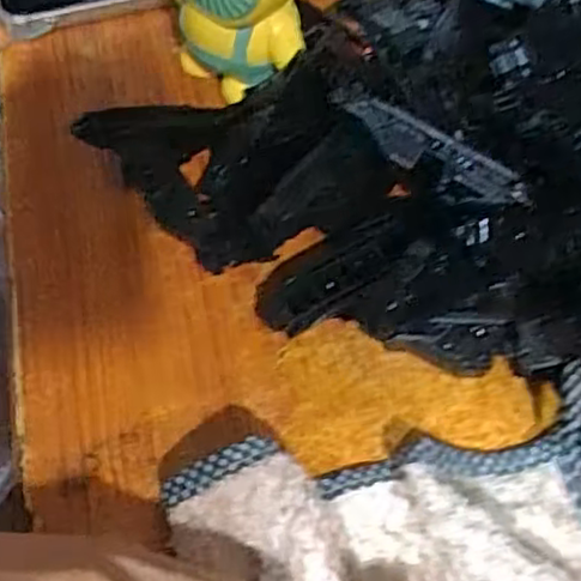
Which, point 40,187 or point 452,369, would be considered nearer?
point 452,369

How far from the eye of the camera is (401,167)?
0.30 meters

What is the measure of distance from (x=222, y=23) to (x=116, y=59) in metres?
0.08

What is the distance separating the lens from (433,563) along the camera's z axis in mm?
258

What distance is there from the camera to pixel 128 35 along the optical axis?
380mm

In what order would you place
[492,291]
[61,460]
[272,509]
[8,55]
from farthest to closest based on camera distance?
[8,55], [492,291], [61,460], [272,509]

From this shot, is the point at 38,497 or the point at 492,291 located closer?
the point at 38,497

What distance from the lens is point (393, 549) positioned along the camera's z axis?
25.7cm

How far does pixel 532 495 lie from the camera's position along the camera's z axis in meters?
0.27

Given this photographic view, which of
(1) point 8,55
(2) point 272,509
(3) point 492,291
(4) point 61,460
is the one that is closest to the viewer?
(2) point 272,509

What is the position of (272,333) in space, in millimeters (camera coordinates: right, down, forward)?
(-7, 15, 295)

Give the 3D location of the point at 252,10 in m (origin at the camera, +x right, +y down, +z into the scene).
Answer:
(-0.015, -0.109, 0.306)

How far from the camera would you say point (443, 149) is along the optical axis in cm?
29.8

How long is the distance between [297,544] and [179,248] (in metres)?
0.12

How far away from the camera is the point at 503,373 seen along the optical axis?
297 mm

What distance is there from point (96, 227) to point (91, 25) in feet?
0.40

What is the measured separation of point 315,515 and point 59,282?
13.1cm

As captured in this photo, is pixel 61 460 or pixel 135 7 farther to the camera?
pixel 135 7

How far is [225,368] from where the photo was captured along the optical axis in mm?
288

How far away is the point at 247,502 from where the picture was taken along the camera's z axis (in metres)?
0.24

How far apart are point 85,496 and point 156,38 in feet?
0.73

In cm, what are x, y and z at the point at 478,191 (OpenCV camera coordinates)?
(6.7, -3.7, 29.8)

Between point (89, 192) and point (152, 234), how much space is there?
35 millimetres
